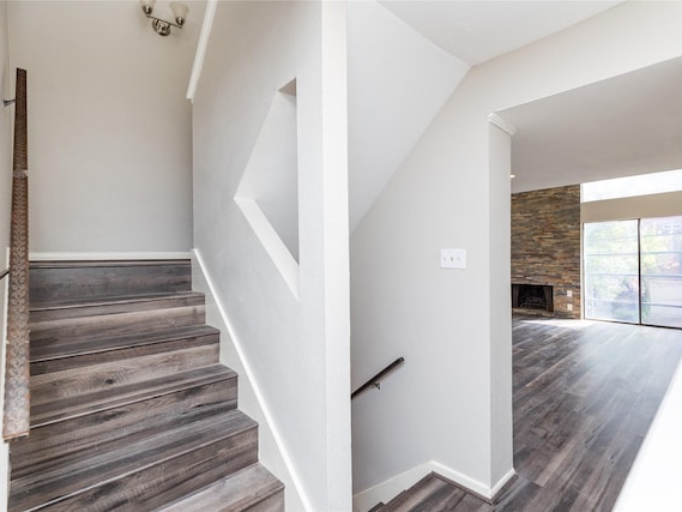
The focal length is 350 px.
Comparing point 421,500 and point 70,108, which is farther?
point 70,108

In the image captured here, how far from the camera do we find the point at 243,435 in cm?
168

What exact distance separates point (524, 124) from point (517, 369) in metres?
3.25

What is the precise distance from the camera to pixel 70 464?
1419 millimetres

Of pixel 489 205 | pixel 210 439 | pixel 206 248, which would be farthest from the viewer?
pixel 206 248

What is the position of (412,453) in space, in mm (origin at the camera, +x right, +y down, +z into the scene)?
(510, 1397, 2490)

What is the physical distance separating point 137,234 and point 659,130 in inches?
160

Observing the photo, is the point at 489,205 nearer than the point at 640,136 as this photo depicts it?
Yes

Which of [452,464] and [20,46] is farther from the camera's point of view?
[20,46]

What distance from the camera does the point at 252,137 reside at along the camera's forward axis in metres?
1.83

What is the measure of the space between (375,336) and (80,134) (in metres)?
2.83

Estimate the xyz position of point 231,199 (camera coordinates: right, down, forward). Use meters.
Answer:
(-0.61, -0.32, 2.01)

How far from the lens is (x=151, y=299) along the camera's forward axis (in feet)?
7.23

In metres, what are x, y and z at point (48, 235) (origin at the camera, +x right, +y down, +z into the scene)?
(-2.22, -0.15, 2.74)

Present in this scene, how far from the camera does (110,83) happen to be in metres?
2.94

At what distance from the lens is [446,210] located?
2.21 meters

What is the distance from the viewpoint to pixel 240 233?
1.92 metres

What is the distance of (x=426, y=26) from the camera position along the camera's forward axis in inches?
68.6

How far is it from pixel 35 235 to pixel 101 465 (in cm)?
210

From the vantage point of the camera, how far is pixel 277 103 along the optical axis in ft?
5.46

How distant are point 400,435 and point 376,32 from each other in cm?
257

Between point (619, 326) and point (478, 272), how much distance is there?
6.39 m

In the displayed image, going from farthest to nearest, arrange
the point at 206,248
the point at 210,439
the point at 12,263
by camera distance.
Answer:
the point at 206,248, the point at 210,439, the point at 12,263
